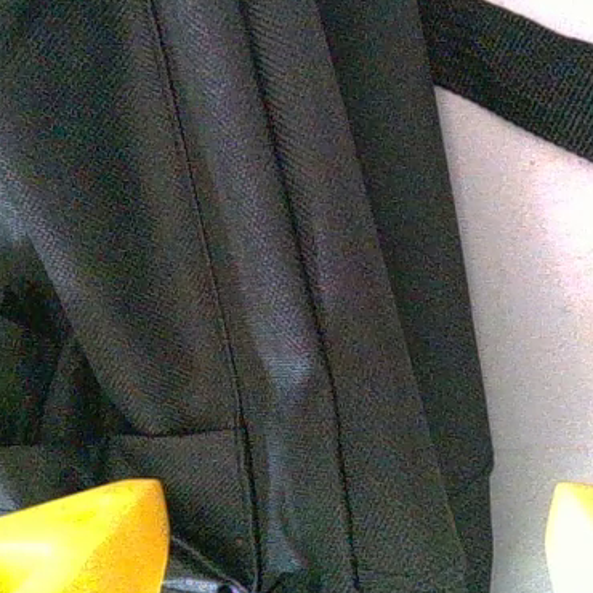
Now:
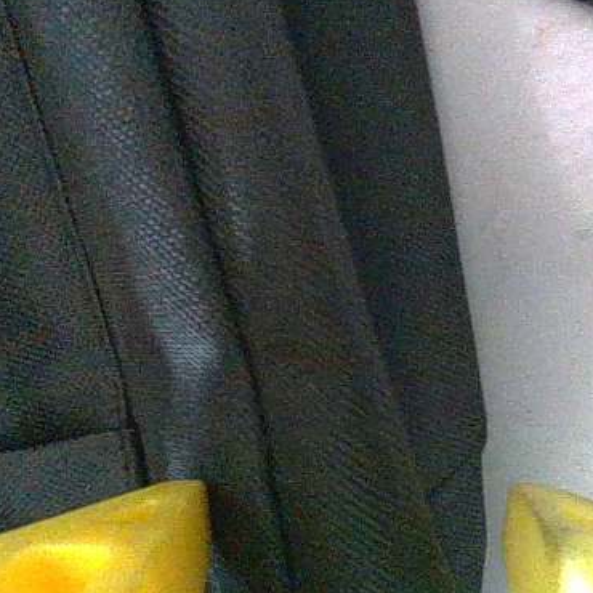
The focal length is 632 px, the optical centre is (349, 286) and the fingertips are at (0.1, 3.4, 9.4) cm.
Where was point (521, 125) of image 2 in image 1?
[519, 227]
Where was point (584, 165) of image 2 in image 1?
[564, 258]
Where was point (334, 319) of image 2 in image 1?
[390, 365]
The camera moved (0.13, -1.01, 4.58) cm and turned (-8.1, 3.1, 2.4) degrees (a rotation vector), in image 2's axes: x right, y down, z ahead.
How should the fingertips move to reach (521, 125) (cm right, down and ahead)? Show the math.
Match in image 1: (519, 227)
Lens distortion: small
Corrected for the turn = (519, 227) rotated by (8.1, -3.1, -2.4) degrees = (482, 130)
Shift in x = 482 - 521 = -39 px
Pixels from centre = 482 - 349 = 133 px
Depth = (focal length * move right - pixels from centre * move ahead) / shift = (632 * 0.13 - 133 * 4.58) / (-39) = (82.16 - 609.14) / (-39) = -526.98 / (-39) = 13.5 cm
Right of the camera = (x - centre x) * depth / focal length = (521 - 349) * 13.5 / 632 = 3.7 cm
Down from the camera = (y - centre y) * depth / focal length = (125 - 286) * 13.5 / 632 = -3.4 cm
From the fingertips = (right, down, depth) - fingertips = (3.7, -3.4, 13.5) - (0.1, 3.4, 9.4) = (3.6, -6.8, 4.1) cm
Between the fingers? no
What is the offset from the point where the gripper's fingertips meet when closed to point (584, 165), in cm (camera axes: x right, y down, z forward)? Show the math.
Match in image 1: (564, 258)
Lens distortion: small
Corrected for the turn = (564, 258) rotated by (8.1, -3.1, -2.4) degrees = (527, 160)
Shift in x = 527 - 584 = -57 px
Pixels from centre = 527 - 349 = 178 px
Depth = (focal length * move right - pixels from centre * move ahead) / shift = (632 * 0.13 - 178 * 4.58) / (-57) = (82.16 - 815.24) / (-57) = -733.08 / (-57) = 12.9 cm
Right of the camera = (x - centre x) * depth / focal length = (584 - 349) * 12.9 / 632 = 4.8 cm
Down from the camera = (y - centre y) * depth / focal length = (165 - 286) * 12.9 / 632 = -2.5 cm
From the fingertips = (right, down, depth) - fingertips = (4.8, -2.5, 12.9) - (0.1, 3.4, 9.4) = (4.7, -5.9, 3.5) cm
Between the fingers? no
